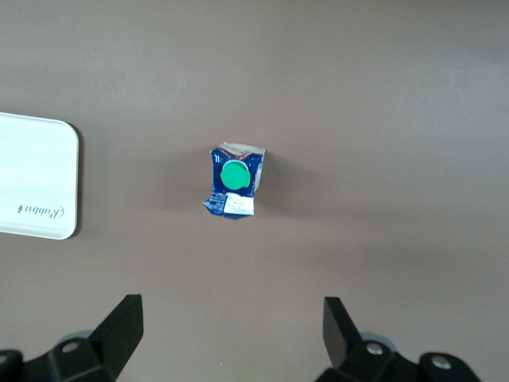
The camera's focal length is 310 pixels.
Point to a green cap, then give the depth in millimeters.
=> (235, 176), 360 mm
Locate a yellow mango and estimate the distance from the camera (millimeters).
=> I can't tell, because I don't see any yellow mango.
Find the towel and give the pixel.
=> I don't see the towel anywhere in the frame.
